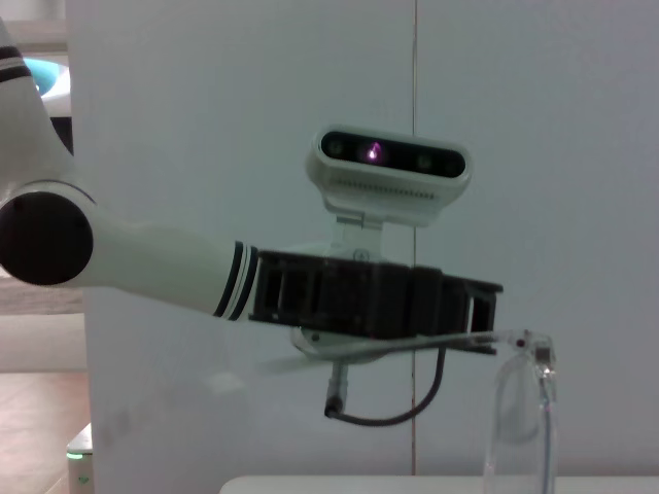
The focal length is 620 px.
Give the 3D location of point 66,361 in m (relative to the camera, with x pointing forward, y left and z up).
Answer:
(3.834, 1.646, -0.692)

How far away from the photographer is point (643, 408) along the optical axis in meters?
0.751

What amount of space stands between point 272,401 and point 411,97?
403mm

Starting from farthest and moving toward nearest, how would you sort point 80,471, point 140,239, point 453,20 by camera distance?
point 80,471, point 453,20, point 140,239

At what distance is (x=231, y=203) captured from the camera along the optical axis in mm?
738

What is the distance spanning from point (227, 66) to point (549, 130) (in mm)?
372

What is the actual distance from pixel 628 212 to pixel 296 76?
1.348 feet

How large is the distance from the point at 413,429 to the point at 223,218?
34.9 centimetres

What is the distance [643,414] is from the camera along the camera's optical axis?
2.467 ft

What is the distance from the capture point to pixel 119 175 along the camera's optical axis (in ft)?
2.419

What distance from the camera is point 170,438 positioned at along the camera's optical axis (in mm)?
786

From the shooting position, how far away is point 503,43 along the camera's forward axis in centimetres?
69.6

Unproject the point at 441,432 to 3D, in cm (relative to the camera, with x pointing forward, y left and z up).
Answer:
(77.2, -12.9, -22.8)

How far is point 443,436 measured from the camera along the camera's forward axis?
30.42 inches

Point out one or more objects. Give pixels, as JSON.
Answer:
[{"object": "glasses", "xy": [520, 413]}]

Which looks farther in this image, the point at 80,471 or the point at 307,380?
the point at 80,471

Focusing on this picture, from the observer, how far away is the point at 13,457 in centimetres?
288.0

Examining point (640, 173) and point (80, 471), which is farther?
point (80, 471)
